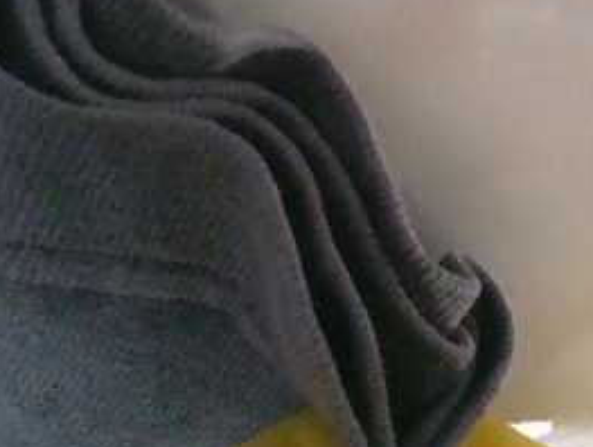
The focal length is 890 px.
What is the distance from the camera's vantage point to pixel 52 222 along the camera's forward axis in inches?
3.39

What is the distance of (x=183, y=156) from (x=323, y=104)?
1.3 cm

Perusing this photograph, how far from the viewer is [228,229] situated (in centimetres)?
8.2

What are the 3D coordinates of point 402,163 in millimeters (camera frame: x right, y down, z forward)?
(10, -6, 85)

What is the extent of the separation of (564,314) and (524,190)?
14 millimetres

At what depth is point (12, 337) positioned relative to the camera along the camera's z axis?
95 mm

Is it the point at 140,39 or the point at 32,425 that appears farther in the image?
the point at 32,425

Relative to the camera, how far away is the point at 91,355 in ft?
0.307

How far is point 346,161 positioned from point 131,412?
0.036 meters

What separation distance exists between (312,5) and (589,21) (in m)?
0.025

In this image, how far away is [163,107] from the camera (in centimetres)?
7.9

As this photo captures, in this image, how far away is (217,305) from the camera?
8.7 centimetres

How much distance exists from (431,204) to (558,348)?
0.020 metres

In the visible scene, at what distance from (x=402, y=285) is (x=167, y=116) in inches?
1.04

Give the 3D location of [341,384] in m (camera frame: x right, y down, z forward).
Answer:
(0.004, 0.014, 0.082)

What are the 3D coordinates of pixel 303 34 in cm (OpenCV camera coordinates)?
(0.1, -1.7, 8.1)

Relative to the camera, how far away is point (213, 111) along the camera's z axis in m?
0.079

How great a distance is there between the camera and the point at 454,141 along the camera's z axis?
3.23 inches

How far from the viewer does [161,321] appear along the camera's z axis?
3.54 inches
